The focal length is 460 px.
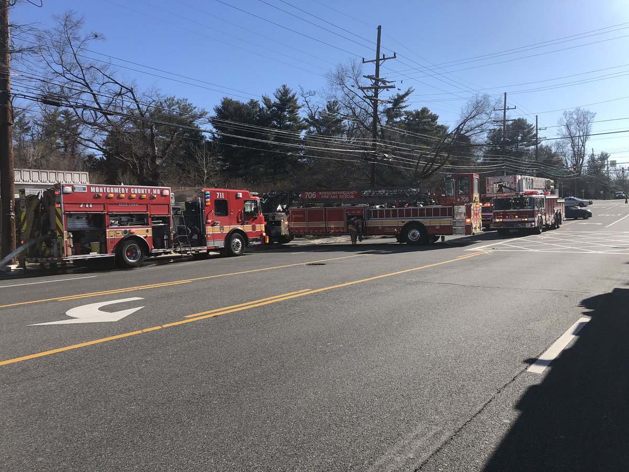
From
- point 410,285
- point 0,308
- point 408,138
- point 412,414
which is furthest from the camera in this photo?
point 408,138

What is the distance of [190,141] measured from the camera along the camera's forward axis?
1722 inches

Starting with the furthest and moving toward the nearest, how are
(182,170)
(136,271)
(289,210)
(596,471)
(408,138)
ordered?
1. (408,138)
2. (182,170)
3. (289,210)
4. (136,271)
5. (596,471)

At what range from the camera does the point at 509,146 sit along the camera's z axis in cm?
7212

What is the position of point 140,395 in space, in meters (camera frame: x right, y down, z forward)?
(-1.58, 1.44, 4.14)

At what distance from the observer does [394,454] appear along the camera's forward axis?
3127 mm

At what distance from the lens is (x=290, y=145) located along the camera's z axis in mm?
37375

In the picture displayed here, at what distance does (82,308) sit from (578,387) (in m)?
7.46

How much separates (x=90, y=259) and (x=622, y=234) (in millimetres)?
26323

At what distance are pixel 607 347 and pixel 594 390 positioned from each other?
5.30ft

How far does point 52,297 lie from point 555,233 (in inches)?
1041

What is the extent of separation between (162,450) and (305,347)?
98.0 inches

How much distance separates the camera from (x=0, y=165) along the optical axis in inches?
617

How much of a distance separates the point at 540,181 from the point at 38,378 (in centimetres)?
3311

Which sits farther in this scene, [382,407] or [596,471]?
[382,407]

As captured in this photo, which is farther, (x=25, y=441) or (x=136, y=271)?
(x=136, y=271)

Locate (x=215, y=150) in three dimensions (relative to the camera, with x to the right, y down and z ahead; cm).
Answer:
(-955, -828, 4409)

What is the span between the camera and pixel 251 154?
1809 inches

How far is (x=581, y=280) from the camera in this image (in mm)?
10438

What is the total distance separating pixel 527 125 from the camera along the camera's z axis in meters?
78.6

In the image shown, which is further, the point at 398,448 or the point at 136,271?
the point at 136,271

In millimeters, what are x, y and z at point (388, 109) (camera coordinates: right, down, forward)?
(8532, -14666, 52875)

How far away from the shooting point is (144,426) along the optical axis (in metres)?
3.54
